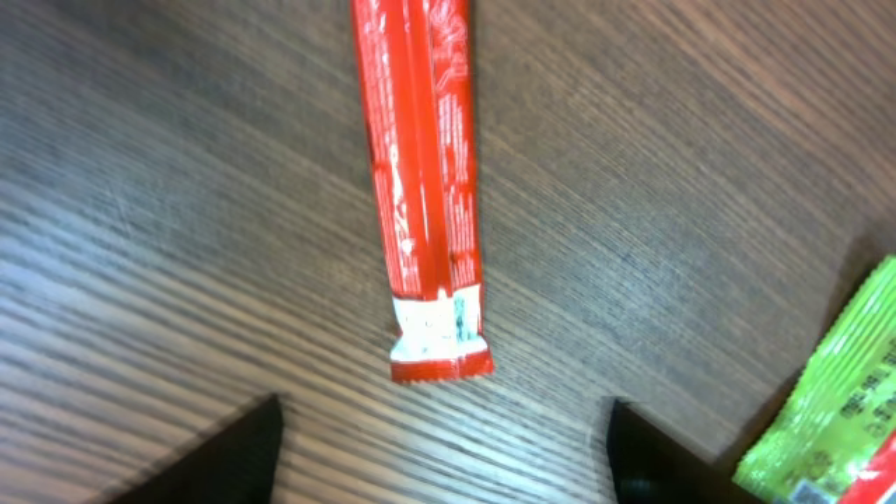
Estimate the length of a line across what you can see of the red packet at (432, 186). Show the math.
True span ≈ 2.8 cm
Edge pixels: (376, 191), (475, 184)
Span in the image = √((475 - 376)² + (191 - 184)²) = 99 px
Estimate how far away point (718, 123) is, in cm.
13.7
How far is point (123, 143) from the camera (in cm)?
12.2
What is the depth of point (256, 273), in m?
0.138
